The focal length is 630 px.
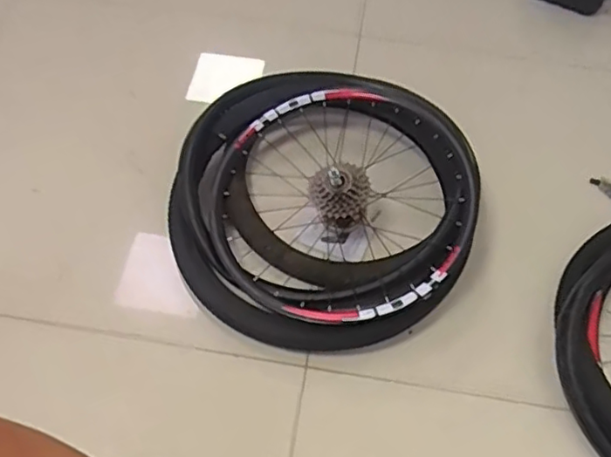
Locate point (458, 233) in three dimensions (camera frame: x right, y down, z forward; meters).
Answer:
(0.252, 0.008, 1.032)

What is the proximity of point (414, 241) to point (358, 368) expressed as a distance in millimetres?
249

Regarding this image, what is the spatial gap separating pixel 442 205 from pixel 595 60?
58.8 centimetres

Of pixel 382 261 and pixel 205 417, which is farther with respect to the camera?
pixel 382 261

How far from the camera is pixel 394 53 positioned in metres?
1.328

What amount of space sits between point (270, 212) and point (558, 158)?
58.1 cm

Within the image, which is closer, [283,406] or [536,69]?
[283,406]

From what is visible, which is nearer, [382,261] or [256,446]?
[256,446]

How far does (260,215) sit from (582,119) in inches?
27.37

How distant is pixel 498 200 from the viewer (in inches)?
46.03

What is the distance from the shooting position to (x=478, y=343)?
104.8 cm

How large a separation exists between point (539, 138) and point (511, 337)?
1.394ft

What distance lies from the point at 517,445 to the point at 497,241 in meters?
0.348

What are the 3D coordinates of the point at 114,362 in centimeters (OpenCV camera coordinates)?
(-31.3, 22.0, 102.9)

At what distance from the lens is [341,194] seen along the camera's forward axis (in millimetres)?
1050

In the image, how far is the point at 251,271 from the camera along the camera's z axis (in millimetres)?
1090

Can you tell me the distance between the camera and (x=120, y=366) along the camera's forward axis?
3.357 feet

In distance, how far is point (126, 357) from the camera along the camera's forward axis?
3.387 ft

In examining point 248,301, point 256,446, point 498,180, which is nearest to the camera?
point 256,446

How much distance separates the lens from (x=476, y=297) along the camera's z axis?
42.72 inches

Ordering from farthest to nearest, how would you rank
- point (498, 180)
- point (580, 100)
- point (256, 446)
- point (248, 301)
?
point (580, 100) > point (498, 180) > point (248, 301) > point (256, 446)

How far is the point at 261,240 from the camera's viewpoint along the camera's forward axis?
1.109 meters

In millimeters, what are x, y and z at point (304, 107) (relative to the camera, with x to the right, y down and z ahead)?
(-3, -235, 1218)
